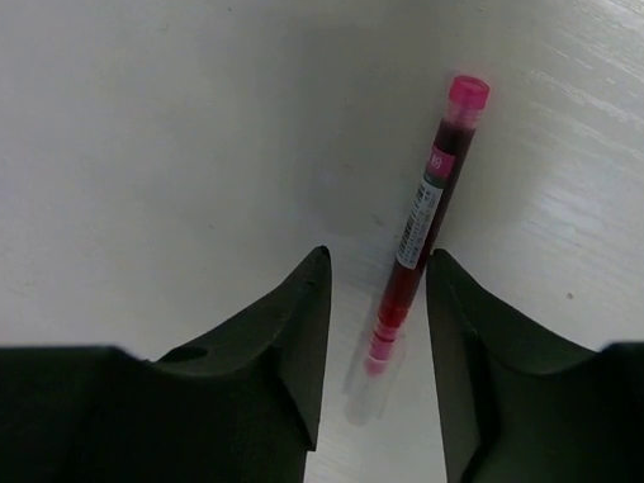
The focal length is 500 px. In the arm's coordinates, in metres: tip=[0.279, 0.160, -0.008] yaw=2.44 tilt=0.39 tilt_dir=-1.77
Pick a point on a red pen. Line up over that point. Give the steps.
Red pen: pixel (470, 90)
Where the gripper would land: (384, 240)
Offset right in the image ≈ 0.023 m
Offset up in the image ≈ 0.052 m
Image right, in the arm's axes = (cos(yaw), sin(yaw)) = (cos(2.44), sin(2.44)) = (-0.764, 0.645)
Image up, in the arm's axes = (-sin(yaw), cos(yaw)) = (-0.645, -0.764)
Move = offset right * image right + offset up * image up = 0.023 * (-0.764, 0.645) + 0.052 * (-0.645, -0.764) = (-0.051, -0.025) m
Goal = tip + move = (0.279, 0.160) + (-0.051, -0.025) = (0.228, 0.135) m
Distance to move = sqrt((-0.051)^2 + (-0.025)^2) = 0.057 m
Already lined up (within 0.02 m)? 0.057 >= 0.02, so no
